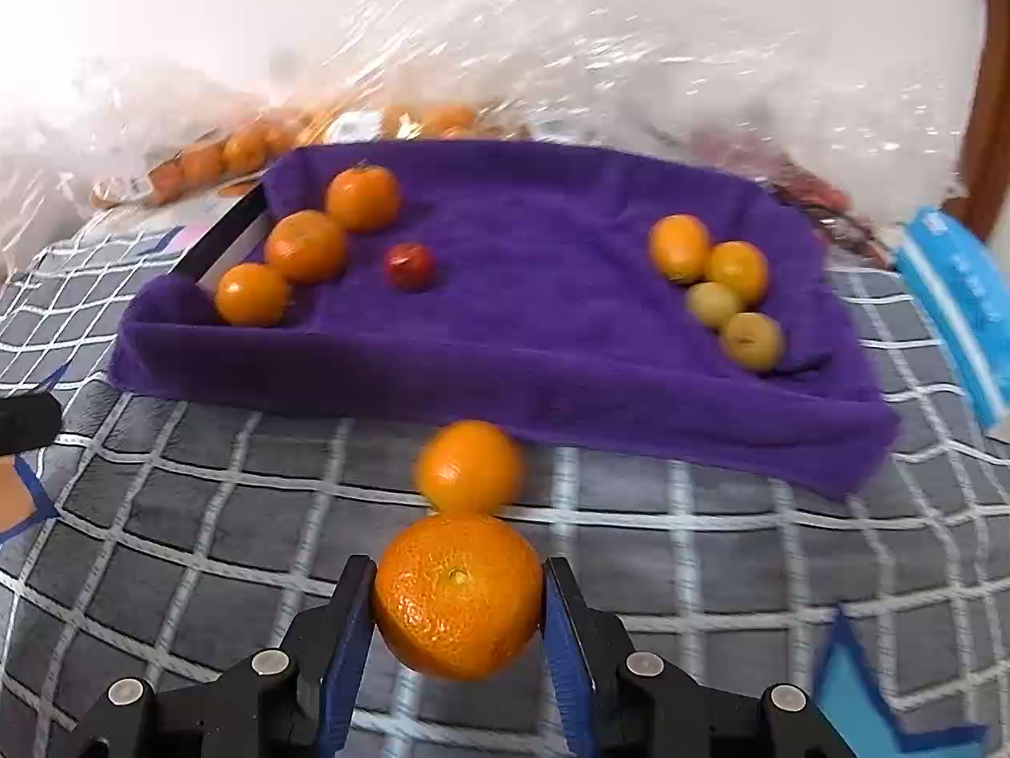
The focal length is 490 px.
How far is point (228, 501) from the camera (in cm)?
17.0
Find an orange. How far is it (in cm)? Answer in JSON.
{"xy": [459, 580], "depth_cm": 10.0}
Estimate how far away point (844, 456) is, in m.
0.14
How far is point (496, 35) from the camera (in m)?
0.28
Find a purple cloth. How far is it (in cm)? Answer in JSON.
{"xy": [552, 332], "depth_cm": 20.7}
